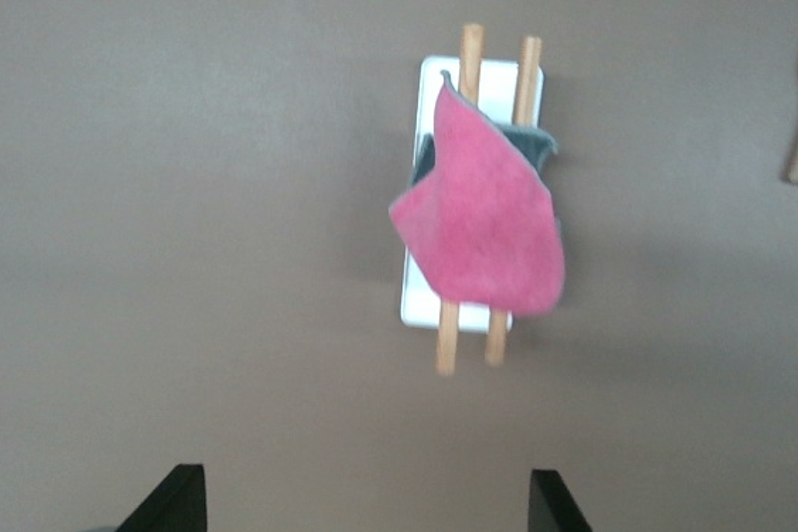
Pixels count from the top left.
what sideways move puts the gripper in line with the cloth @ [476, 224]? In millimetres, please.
right 60 millimetres
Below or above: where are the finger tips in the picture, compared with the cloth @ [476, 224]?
below
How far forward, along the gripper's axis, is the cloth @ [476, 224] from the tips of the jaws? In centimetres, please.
~22.5 centimetres
